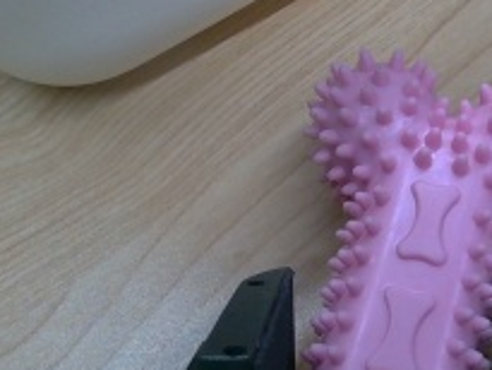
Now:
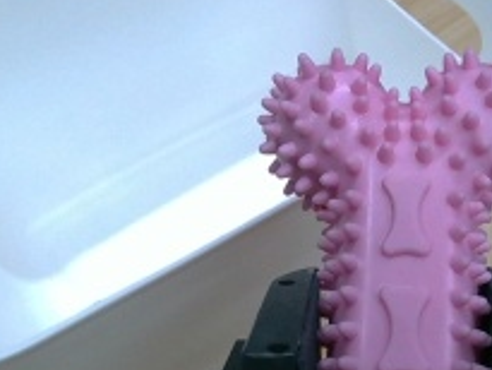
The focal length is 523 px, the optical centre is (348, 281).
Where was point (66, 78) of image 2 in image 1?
out of view
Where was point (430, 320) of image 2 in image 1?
moved
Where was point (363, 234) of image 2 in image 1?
moved
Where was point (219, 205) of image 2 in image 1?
out of view
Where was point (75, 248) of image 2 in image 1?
out of view
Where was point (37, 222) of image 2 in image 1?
out of view
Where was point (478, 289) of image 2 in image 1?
on the gripper
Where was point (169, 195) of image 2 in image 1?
out of view
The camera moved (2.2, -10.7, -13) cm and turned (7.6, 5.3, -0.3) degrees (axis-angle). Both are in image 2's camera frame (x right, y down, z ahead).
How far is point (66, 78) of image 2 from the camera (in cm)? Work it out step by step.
In image 1: out of view, so can't triangulate
Depth ≈ 26.9 cm
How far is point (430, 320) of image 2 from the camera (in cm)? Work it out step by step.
In image 1: it moved, so can't triangulate
Depth ≈ 8.5 cm
